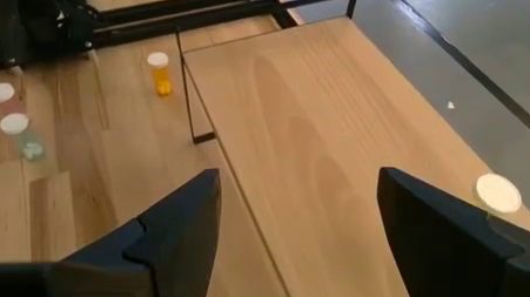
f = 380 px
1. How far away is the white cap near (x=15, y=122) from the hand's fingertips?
17 in
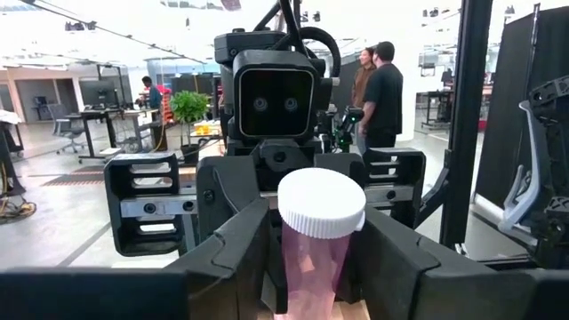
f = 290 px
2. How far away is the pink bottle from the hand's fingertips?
1 in
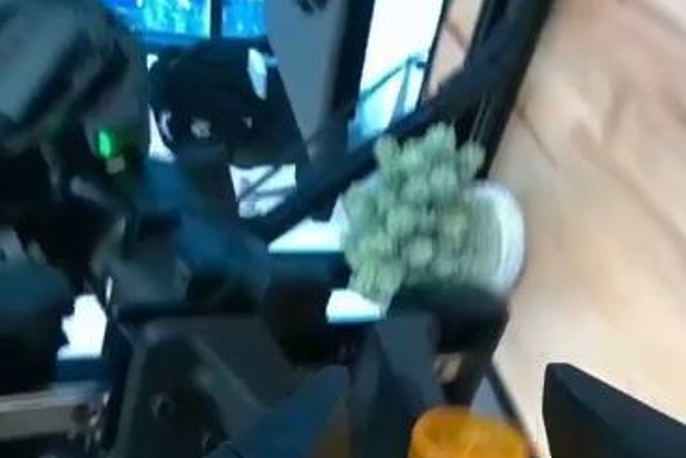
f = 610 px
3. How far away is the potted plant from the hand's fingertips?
13 in
